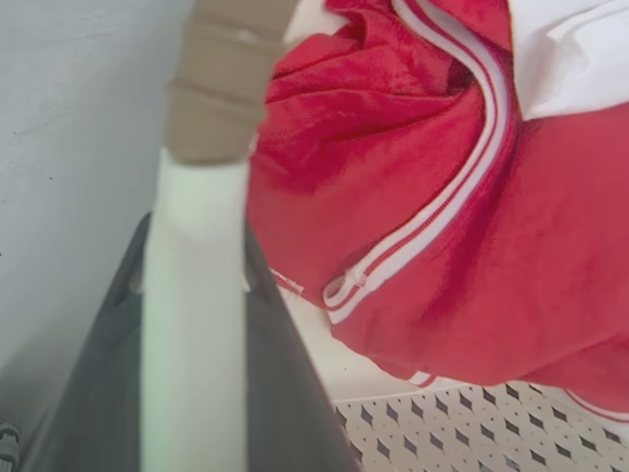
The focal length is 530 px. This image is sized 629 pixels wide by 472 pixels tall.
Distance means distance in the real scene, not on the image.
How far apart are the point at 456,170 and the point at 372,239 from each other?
40 millimetres

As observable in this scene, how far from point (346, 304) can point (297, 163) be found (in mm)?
62

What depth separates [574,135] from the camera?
19.8 centimetres

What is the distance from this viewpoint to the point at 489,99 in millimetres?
198

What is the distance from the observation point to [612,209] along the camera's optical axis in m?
0.201

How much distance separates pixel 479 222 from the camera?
0.698ft

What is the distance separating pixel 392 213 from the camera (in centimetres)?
21.1

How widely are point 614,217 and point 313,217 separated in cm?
10.1

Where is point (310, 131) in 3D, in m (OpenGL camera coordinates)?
(-0.002, 0.041, -0.209)

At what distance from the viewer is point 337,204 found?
0.207 m

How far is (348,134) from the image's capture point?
208 mm

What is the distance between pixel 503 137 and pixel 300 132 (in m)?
0.072

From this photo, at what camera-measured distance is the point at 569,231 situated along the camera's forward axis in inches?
7.99

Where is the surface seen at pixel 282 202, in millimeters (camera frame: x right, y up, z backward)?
(-13, 13, -209)

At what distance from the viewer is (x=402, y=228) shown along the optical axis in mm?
213

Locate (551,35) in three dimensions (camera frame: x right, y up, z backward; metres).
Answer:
(0.074, 0.064, -0.179)
